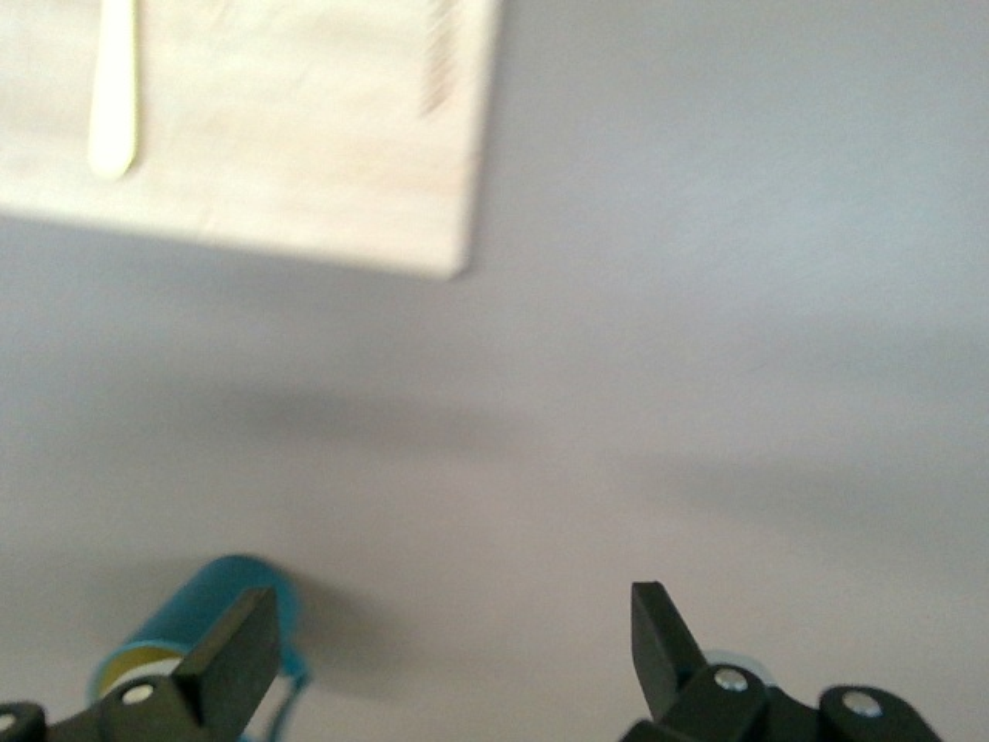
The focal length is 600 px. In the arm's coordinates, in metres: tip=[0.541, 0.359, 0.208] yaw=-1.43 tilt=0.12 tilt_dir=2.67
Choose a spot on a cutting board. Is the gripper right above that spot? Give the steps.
Cutting board: at (311, 127)
Spot straight below the gripper: (500, 397)
Offset right in the picture ≈ -0.100 m
Offset up in the picture ≈ 0.157 m
Picture right, in the arm's axes = (cos(yaw), sin(yaw)) = (cos(-1.43), sin(-1.43)) = (0.140, -0.990)
Picture up, in the arm's axes = (-sin(yaw), cos(yaw)) = (0.990, 0.140)
Move = offset right * picture right + offset up * picture up = -0.100 * (0.140, -0.990) + 0.157 * (0.990, 0.140) = (0.141, 0.121) m
Target = tip + move = (0.541, 0.359) + (0.141, 0.121) = (0.682, 0.480) m
Distance to move = sqrt(0.141^2 + 0.121^2) = 0.186 m
Lined up (within 0.02 m)? 0.186 >= 0.02, so no
